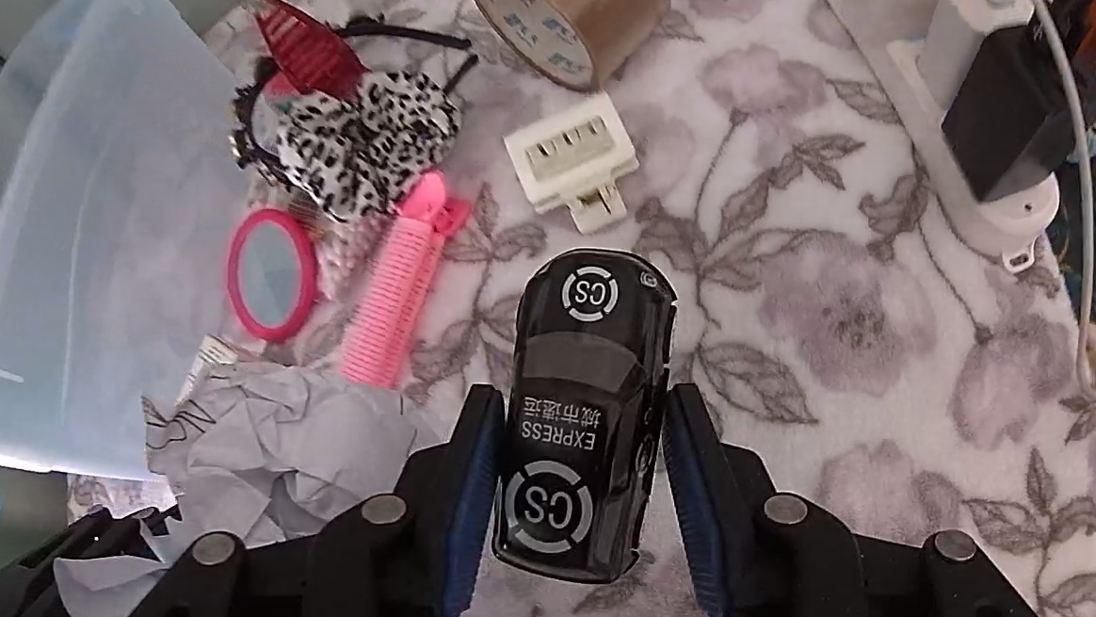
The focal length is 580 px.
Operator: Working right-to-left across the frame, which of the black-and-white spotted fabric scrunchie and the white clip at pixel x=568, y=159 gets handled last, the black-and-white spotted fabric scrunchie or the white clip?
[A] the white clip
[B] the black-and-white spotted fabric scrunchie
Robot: [B] the black-and-white spotted fabric scrunchie
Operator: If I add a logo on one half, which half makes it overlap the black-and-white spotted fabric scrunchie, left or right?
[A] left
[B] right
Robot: [A] left
